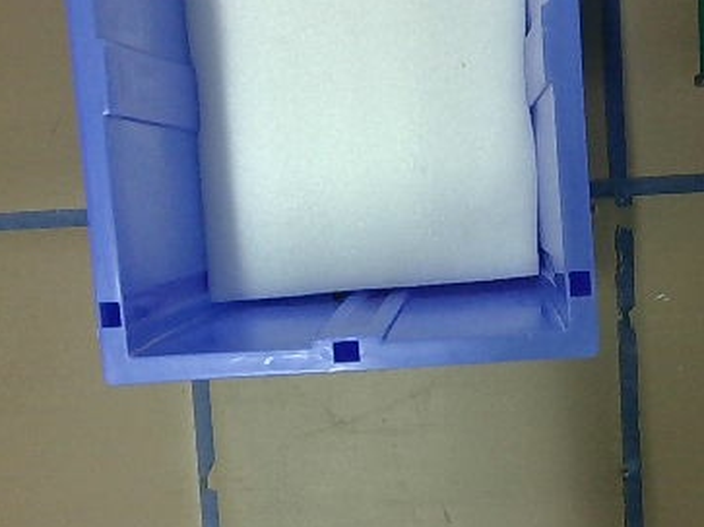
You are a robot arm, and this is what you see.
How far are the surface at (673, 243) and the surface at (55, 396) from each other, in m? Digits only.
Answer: 0.355
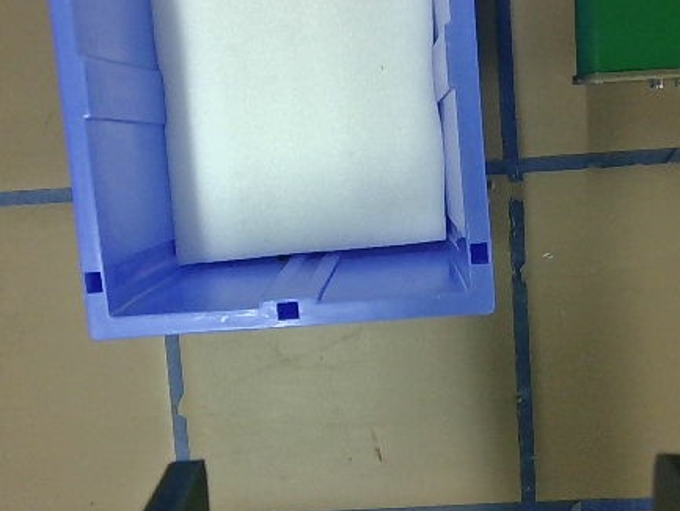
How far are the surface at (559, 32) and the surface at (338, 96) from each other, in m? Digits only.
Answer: 0.149
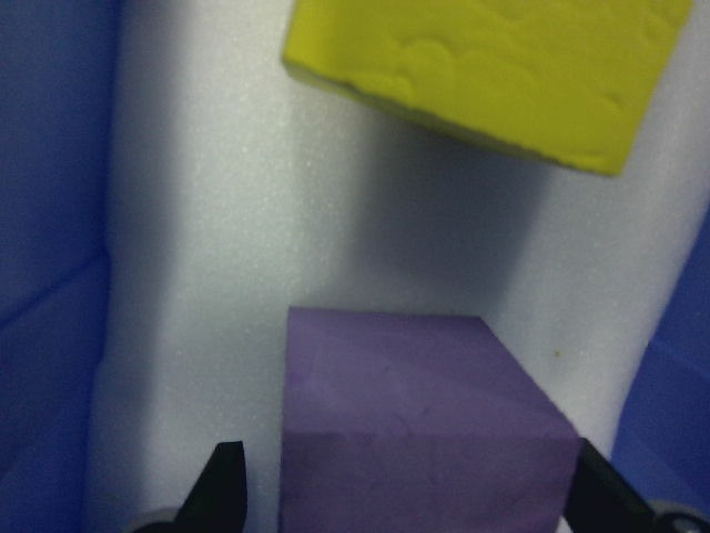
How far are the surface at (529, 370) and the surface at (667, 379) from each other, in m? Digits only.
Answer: 0.040
